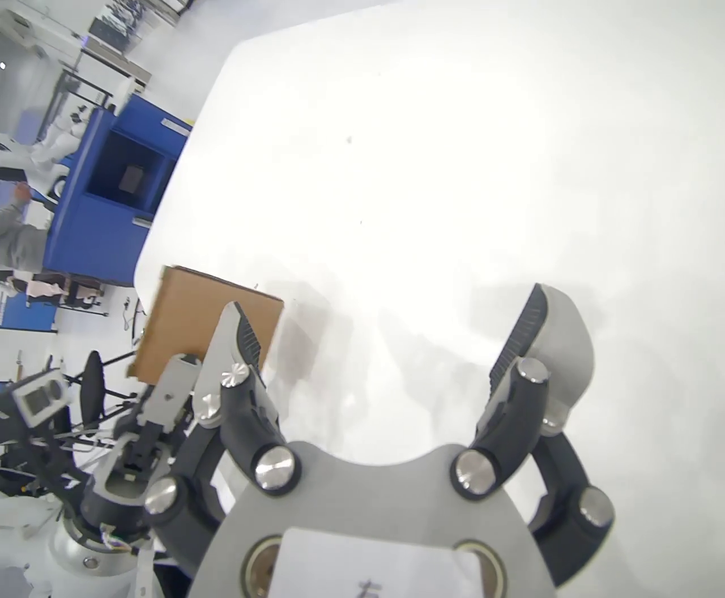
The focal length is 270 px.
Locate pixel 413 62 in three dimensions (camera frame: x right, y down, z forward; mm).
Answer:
(35, -227, 273)

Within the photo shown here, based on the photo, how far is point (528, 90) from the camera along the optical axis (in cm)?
20.5

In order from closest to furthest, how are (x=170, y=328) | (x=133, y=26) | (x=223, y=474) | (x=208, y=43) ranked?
(x=170, y=328)
(x=223, y=474)
(x=208, y=43)
(x=133, y=26)

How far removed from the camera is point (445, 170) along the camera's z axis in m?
0.228

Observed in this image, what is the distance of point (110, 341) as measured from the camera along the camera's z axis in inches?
117.12

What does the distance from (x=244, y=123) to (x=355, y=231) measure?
0.360 m

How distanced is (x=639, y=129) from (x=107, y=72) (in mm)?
6165

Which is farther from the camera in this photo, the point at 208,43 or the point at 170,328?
the point at 208,43

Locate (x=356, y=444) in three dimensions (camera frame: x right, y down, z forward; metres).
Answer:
(-0.018, 0.132, 0.218)

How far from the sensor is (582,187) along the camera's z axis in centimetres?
17.4

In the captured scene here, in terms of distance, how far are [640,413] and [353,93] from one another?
1.242 ft

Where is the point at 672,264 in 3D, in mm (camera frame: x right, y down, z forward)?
(160, -10, 144)

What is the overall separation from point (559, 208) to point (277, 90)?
443mm

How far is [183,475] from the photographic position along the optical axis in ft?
0.212

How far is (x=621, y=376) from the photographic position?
0.145 metres

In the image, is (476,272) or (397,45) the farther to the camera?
(397,45)

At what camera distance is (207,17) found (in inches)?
129.42

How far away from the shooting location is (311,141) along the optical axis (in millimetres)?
335

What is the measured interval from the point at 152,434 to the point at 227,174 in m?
0.403

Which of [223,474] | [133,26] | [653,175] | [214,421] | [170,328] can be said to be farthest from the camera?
[133,26]

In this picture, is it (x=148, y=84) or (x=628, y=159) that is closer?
(x=628, y=159)

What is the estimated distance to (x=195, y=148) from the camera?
0.548 meters

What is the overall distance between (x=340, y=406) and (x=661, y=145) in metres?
0.287
